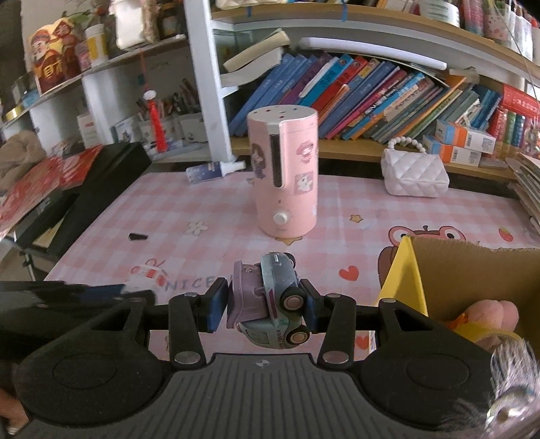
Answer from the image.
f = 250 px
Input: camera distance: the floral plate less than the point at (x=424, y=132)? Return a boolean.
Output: I can't spot any floral plate.
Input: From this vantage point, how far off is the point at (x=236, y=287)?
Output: Around 0.12m.
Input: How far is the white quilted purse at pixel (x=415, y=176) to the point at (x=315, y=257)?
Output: Roughly 0.23m in a straight line.
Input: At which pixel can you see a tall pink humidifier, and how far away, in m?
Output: (x=285, y=176), 0.28m
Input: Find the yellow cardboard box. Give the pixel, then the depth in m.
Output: (x=455, y=270), 0.16m
